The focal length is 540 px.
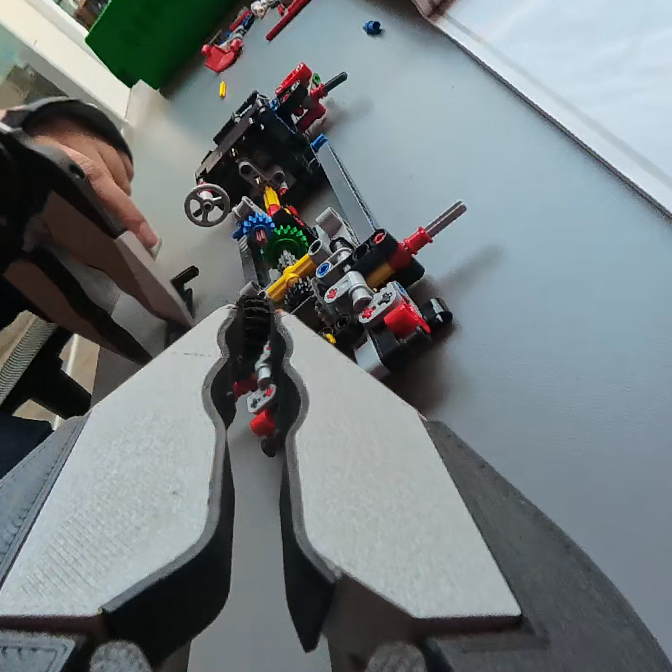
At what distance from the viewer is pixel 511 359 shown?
0.566ft

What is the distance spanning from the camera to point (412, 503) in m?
0.081

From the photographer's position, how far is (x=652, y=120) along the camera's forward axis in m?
0.181

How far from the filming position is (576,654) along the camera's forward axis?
2.50 inches

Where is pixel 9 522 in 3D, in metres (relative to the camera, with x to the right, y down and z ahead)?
(-0.046, 0.026, 0.067)

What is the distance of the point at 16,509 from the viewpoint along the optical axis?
7.0 cm

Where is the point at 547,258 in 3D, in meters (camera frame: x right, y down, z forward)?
(0.063, -0.023, 0.183)

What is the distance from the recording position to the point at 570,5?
23.0 centimetres

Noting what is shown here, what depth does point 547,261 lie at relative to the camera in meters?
0.182

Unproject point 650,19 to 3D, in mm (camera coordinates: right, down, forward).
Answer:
(99, -101, 201)

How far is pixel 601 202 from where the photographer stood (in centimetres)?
18.1

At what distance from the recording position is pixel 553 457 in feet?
0.493
